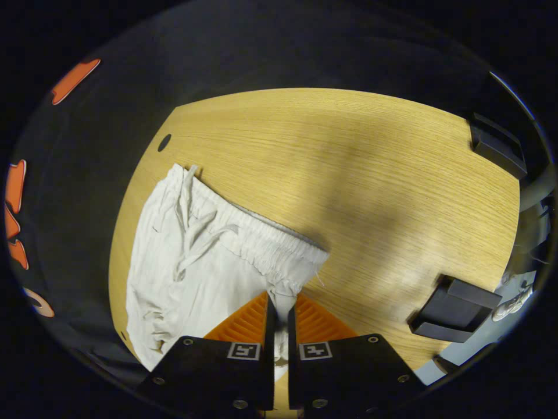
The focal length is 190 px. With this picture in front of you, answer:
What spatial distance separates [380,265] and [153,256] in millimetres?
297

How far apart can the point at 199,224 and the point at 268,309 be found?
124 millimetres

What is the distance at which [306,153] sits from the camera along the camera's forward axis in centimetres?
16.2

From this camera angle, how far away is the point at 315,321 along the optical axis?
90mm

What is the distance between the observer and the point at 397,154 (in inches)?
4.81

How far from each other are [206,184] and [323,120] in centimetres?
16.1

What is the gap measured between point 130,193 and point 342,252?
1.772 ft

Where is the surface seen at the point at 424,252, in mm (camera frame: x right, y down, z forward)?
(100, 32, 95)

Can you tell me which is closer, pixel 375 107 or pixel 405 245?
pixel 405 245

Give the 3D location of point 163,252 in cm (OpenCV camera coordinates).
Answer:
(-16.4, 6.8, 22.0)

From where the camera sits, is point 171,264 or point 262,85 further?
point 262,85

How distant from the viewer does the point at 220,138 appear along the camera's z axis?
24.1cm

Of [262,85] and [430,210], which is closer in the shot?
[430,210]

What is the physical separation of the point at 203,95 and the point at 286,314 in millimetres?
661

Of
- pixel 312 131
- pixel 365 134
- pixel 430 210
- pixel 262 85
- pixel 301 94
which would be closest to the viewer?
pixel 430 210

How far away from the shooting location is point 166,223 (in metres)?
0.23

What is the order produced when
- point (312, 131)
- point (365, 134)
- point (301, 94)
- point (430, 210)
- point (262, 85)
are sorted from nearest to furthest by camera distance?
point (430, 210), point (365, 134), point (312, 131), point (301, 94), point (262, 85)

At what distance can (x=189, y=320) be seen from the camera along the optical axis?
0.535 ft

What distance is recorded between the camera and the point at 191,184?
21.3cm

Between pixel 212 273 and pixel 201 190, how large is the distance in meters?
0.11

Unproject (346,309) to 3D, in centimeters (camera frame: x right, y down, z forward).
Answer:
(4.9, 8.1, 10.9)

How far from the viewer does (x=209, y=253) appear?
0.17m

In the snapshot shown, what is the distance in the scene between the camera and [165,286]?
0.20 metres
